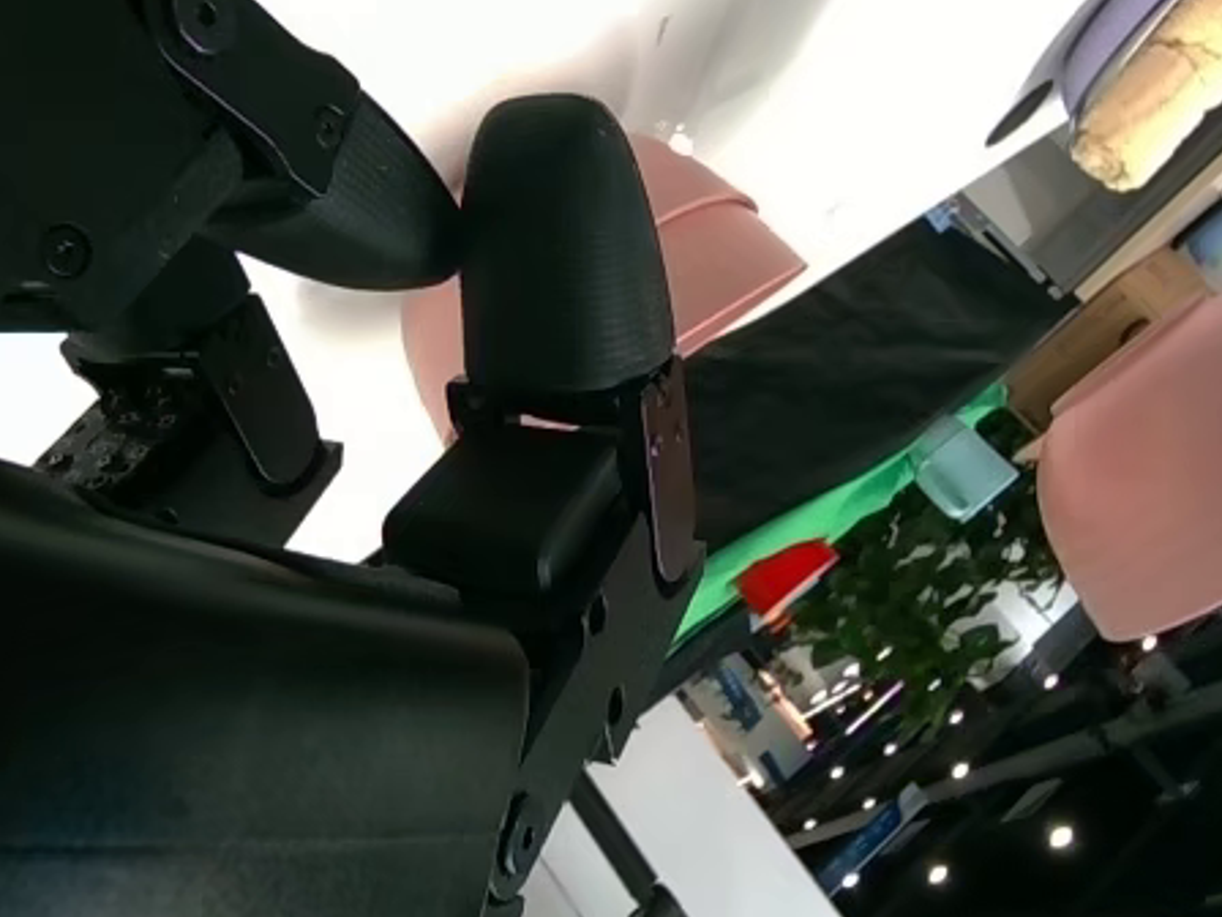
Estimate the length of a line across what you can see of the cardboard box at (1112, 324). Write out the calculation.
Actual size: about 40.0 cm
Edge pixels: (1015, 408), (1187, 261)
Apparent size = sqrt((1187 - 1015)^2 + (408 - 261)^2) = 226 px
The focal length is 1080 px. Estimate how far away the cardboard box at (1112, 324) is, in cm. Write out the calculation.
Depth = focal length * actual size / apparent size = 1080 * 40.0 / 226 = 191.2 cm
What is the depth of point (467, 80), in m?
0.289
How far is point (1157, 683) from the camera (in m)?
4.498
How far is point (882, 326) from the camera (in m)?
1.070
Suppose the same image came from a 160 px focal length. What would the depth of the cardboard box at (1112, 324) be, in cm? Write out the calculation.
Depth = focal length * actual size / apparent size = 160 * 40.0 / 226 = 28.3 cm
